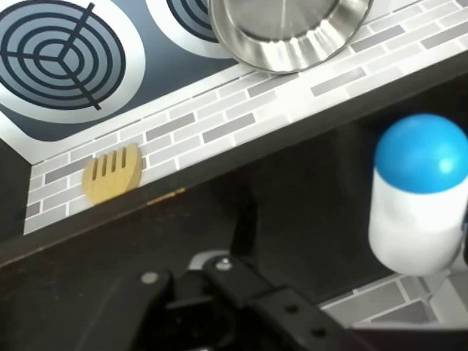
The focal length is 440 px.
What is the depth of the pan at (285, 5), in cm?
33.1
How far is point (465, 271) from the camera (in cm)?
18.8
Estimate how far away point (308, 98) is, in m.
0.326
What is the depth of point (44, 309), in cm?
16.5
